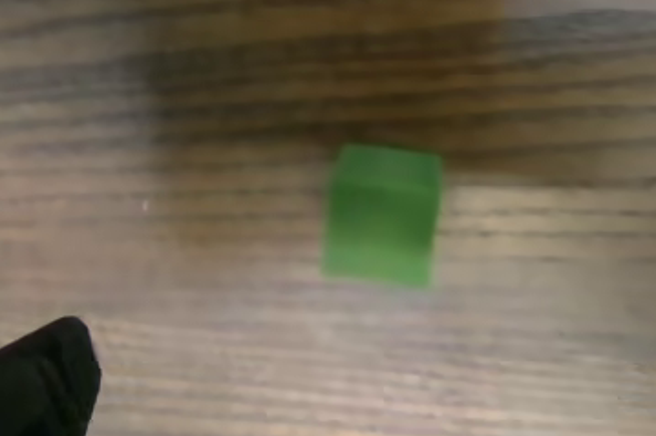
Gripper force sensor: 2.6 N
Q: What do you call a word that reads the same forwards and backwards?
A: A palindrome
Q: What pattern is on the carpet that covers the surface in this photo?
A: The surface isn't carpeted; it has a bare wood-grain look.
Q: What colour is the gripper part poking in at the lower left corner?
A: The gripper part at the lower left is black.
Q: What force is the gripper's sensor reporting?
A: 2.6 N
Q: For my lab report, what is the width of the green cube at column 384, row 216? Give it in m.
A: 0.026 m
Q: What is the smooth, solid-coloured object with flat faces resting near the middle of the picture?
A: A cube-shaped block
